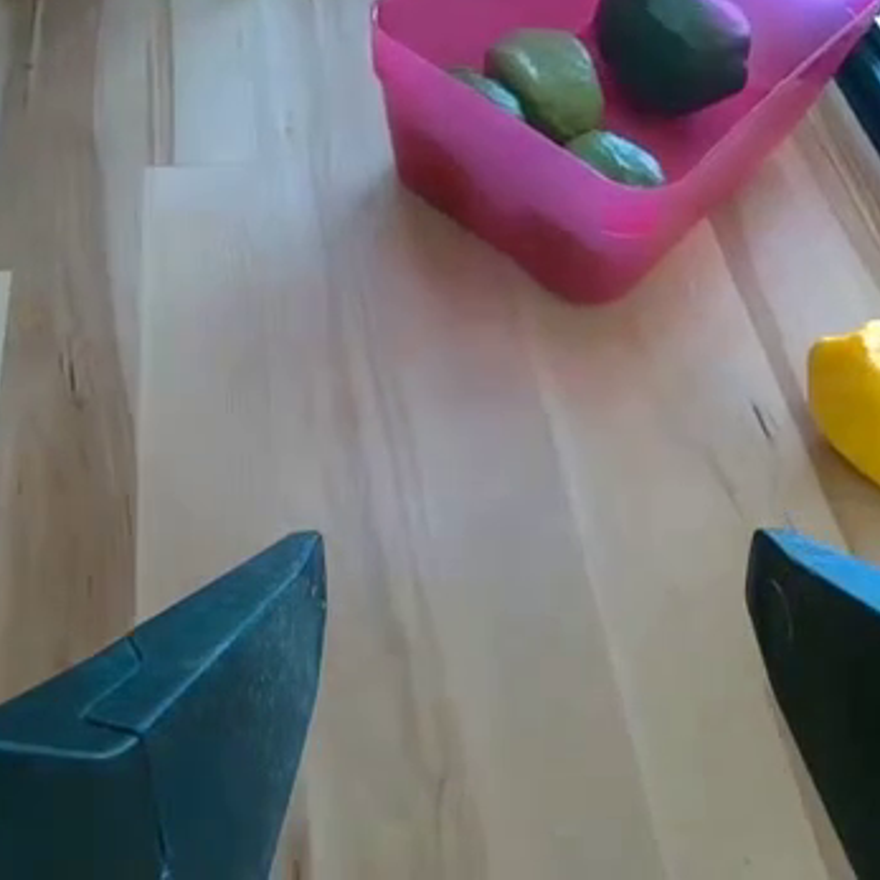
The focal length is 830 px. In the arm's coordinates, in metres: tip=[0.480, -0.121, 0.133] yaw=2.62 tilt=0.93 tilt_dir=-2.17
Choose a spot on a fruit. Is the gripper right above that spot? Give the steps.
Fruit: pixel (670, 29)
Spot straight below the gripper: (460, 761)
Error right in the image: about 0.074 m
Error up in the image: about 0.262 m
Image right, in the arm's axes = (cos(yaw), sin(yaw)) = (cos(2.62), sin(2.62)) = (-0.867, 0.498)
Image up, in the arm's axes = (-sin(yaw), cos(yaw)) = (-0.498, -0.867)
Move = error right * image right + error up * image up = 0.074 * (-0.867, 0.498) + 0.262 * (-0.498, -0.867) = (-0.195, -0.190) m
Target = tip + move = (0.480, -0.121) + (-0.195, -0.190) = (0.285, -0.311) m
Length of the move = sqrt((-0.195)^2 + (-0.190)^2) = 0.272 m
Lined up (within 0.02 m)? 0.272 >= 0.02, so no
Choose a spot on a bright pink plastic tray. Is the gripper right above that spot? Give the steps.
Bright pink plastic tray: pixel (587, 229)
Spot straight below the gripper: (460, 761)
Error right in the image: about 0.035 m
Error up in the image: about 0.155 m
Image right, in the arm's axes = (cos(yaw), sin(yaw)) = (cos(2.62), sin(2.62)) = (-0.867, 0.498)
Image up, in the arm's axes = (-sin(yaw), cos(yaw)) = (-0.498, -0.867)
Move = error right * image right + error up * image up = 0.035 * (-0.867, 0.498) + 0.155 * (-0.498, -0.867) = (-0.108, -0.117) m
Target = tip + move = (0.480, -0.121) + (-0.108, -0.117) = (0.372, -0.238) m
Length of the move = sqrt((-0.108)^2 + (-0.117)^2) = 0.159 m
Lined up (within 0.02 m)? 0.159 >= 0.02, so no
